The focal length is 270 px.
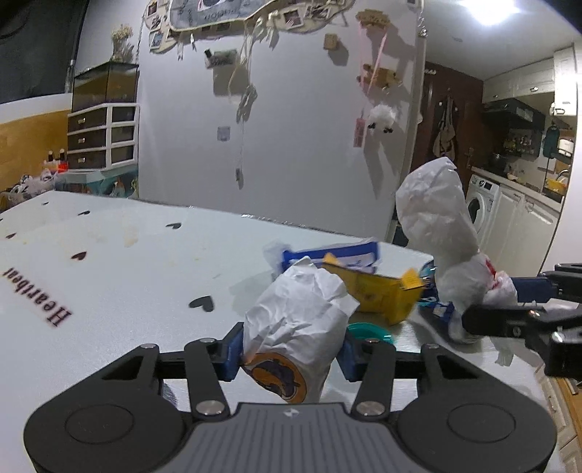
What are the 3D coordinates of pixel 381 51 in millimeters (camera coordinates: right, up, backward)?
(303, 719, -659)

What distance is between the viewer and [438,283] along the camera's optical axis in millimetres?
151

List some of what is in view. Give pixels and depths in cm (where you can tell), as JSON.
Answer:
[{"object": "yellow carton", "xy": [378, 295], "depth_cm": 25.0}, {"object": "white table", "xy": [109, 277], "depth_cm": 28.4}, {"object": "crumpled white paper wrapper", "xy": [298, 317], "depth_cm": 11.6}, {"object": "teal lid", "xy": [367, 333]}, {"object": "bag", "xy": [437, 218], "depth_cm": 14.5}]

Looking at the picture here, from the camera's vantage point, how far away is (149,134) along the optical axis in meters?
1.008

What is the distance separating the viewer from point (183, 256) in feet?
1.137

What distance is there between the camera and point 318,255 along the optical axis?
0.276 m

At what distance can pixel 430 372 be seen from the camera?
72mm

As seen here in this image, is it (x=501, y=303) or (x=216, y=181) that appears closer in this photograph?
(x=501, y=303)

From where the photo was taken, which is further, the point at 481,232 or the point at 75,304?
the point at 481,232

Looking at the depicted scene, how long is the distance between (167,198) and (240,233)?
0.893 m

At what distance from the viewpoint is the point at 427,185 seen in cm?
14.9

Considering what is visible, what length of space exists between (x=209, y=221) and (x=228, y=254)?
0.133 metres

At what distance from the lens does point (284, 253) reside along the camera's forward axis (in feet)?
0.945

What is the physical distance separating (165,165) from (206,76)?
0.430m

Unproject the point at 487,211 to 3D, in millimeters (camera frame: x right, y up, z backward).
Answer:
(1738, 486, -1910)

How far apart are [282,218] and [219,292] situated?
782 mm

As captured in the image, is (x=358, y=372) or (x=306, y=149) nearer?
(x=358, y=372)

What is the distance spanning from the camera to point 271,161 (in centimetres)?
94.7
